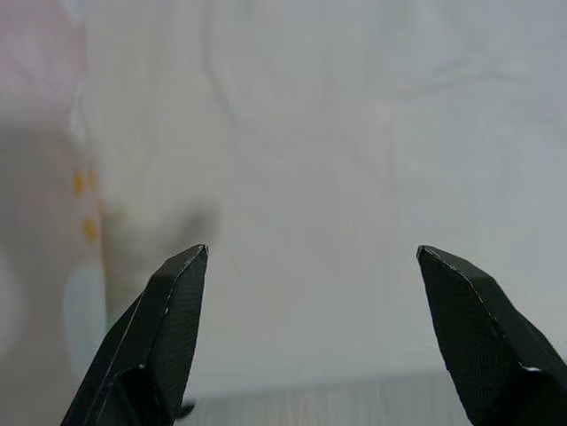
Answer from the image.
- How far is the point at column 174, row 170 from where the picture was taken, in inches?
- The depth is 10.1 in.
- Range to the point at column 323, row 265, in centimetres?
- Somewhere near 28.8 cm.
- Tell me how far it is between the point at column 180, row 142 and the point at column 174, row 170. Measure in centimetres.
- I'd say 2.1 cm.
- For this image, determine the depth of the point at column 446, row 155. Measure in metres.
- The depth is 0.336 m.
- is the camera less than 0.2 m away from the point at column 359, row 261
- No.
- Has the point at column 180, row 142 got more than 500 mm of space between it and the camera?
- No.
